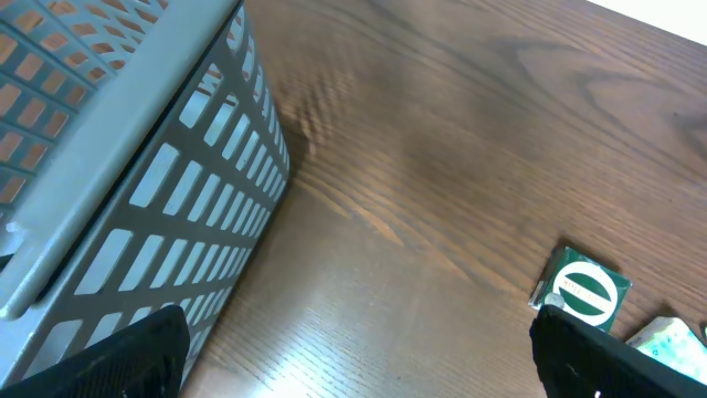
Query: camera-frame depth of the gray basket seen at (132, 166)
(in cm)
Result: 11.6
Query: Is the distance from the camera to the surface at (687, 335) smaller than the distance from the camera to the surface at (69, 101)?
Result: Yes.
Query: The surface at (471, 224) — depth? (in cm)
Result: 36.0
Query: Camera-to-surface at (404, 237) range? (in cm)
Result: 36.1
